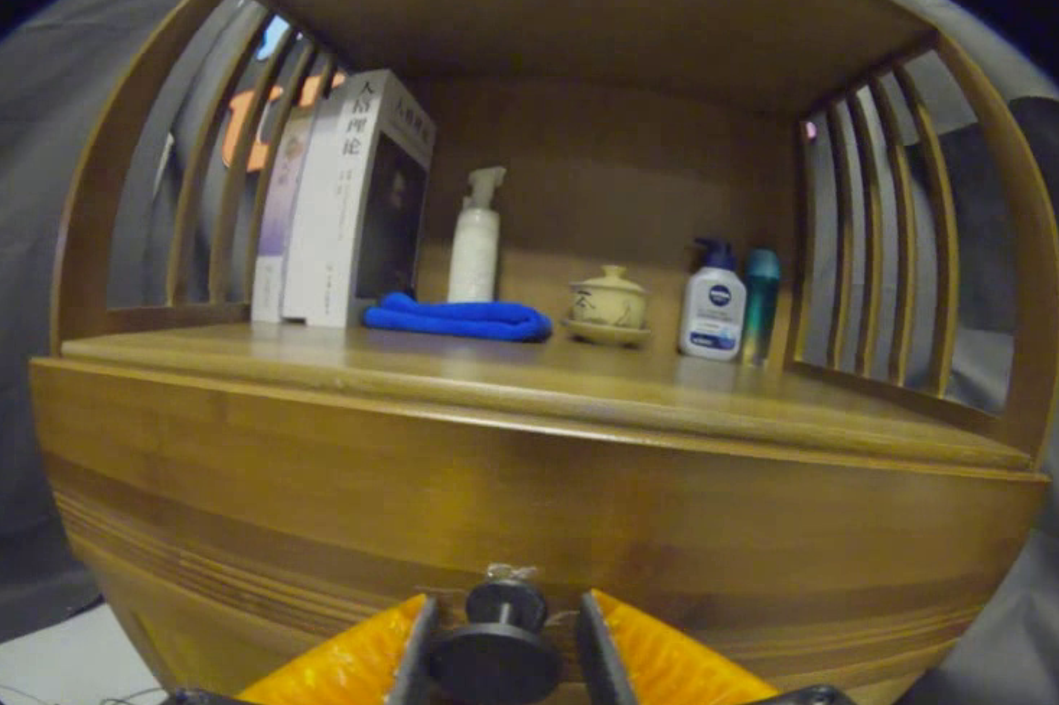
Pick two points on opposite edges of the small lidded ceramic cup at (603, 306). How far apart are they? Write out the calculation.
Actual size ≈ 7.1 cm
Edge pixels: (569, 306), (647, 306)
Size in pixels = 647 - 569 = 78 px
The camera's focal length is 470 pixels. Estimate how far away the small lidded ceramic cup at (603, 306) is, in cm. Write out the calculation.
Distance from the camera = focal length × actual size / size in pixels = 470 × 7.1 / 78 = 42.8 cm
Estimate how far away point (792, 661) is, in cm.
14.3
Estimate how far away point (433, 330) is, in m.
0.34
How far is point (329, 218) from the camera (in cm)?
31.6
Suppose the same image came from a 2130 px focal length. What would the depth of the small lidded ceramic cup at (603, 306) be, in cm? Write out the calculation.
Distance from the camera = focal length × actual size / size in pixels = 2130 × 7.1 / 78 = 193.9 cm
